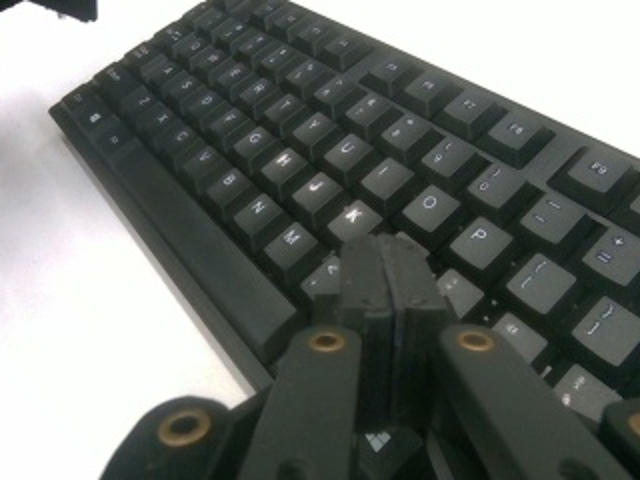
Q: Less than 0.5 meters from the camera: is that where point 199,93 is?
A: yes
Q: Say the depth of point 523,379. Round it. Answer in a sentence.
A: It's about 0.06 meters away.
Q: Depth reading at point 63,335? Round it. Tell me briefly.
A: Around 0.16 meters.
Q: What's the camera's distance to point 399,183? Round it. Answer in a sentence.
A: Point 399,183 sits about 0.14 meters away.
Q: Compute the norm of the vector from point 523,379 to point 63,335. Round it. Tell me briefly.
A: Roughly 0.16 meters in a straight line.
Q: Tell me: point 579,55 or point 299,359, which is nearer the camera? Answer in a sentence.
A: That's point 299,359.
Q: What's the camera depth reading for point 141,171? Round it. Answer in a sentence.
A: I'd estimate 0.18 meters.
